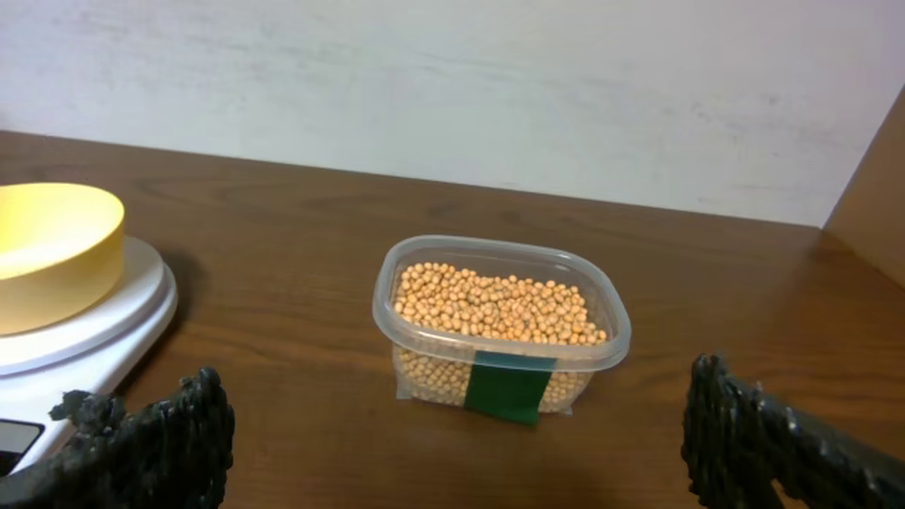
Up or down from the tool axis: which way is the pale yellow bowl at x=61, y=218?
down

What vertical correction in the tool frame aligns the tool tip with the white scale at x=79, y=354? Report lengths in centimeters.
9.5 down

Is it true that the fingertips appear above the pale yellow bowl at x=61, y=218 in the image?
no

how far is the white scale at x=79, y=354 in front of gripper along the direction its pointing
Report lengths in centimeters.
14.5

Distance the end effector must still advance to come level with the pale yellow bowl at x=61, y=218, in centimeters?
22.3

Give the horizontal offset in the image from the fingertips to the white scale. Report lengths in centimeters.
21.8 left

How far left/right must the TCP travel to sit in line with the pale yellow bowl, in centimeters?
27.0 left

